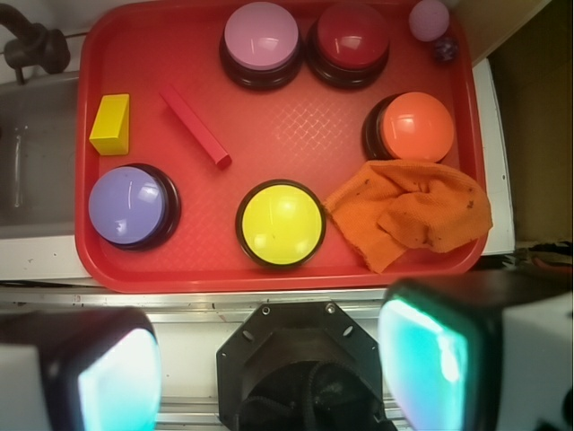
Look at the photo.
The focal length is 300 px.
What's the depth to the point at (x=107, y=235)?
10.3 in.
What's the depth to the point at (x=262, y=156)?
11.6 in.
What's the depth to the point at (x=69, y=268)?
11.6 in.
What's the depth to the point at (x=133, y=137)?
11.6 in.
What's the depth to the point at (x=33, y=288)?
11.6 in.
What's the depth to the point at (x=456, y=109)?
11.8 in.
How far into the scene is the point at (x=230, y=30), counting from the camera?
10.7 in.
